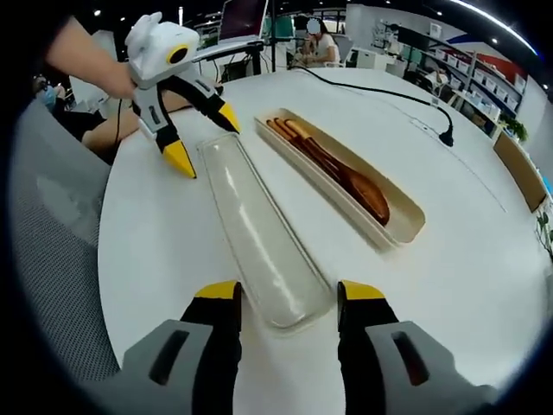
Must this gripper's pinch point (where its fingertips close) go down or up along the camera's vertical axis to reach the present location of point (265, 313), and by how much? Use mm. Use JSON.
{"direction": "down", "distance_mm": 22}

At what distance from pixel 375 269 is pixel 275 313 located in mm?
84

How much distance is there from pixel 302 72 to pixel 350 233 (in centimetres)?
57.9

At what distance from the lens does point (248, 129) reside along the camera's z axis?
25.3 cm

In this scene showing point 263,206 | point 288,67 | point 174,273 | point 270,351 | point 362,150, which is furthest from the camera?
point 288,67

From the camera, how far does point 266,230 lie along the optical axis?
5.94 inches

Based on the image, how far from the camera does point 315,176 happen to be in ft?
0.563

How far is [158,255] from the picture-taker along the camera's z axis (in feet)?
0.440

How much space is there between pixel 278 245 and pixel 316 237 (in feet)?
0.104

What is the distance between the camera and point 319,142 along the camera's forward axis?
8.00 inches

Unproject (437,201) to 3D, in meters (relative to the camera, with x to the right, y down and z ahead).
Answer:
(0.185, -0.001, 0.166)

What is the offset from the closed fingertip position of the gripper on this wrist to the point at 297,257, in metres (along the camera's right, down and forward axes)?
(-0.002, -0.013, 0.008)

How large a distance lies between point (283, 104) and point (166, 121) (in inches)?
8.73

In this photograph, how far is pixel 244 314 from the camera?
0.358ft

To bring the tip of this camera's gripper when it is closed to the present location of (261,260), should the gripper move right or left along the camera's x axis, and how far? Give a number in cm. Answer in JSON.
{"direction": "left", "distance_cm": 3.0}

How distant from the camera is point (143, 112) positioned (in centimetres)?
13.5

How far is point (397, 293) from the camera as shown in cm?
11.2

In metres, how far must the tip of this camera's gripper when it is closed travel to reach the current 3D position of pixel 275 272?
0.019

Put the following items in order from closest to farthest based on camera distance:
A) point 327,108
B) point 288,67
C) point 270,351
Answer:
1. point 270,351
2. point 327,108
3. point 288,67

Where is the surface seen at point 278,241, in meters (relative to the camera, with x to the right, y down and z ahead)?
(-0.006, 0.032, 0.144)

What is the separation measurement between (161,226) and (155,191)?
0.057 metres

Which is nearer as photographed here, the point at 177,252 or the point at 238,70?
the point at 177,252

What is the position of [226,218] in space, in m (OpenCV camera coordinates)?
(-0.053, 0.015, 0.159)

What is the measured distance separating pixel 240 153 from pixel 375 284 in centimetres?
20.1

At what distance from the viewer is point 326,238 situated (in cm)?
14.5

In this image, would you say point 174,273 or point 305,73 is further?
point 305,73

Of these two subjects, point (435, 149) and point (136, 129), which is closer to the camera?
point (435, 149)
